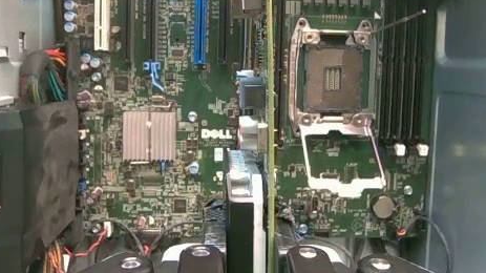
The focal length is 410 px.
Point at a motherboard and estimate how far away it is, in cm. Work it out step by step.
Position in the image: (172, 97)
Edge pixels: (81, 61), (429, 61)
Size in pixels = 429 − 81 = 348 px
True size ≈ 30.2 cm
Depth = focal length × true size ÷ size in pixels = 410 × 30.2 ÷ 348 = 35.6 cm
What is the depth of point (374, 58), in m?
0.362
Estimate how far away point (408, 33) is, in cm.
36.1
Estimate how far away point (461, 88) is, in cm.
32.8
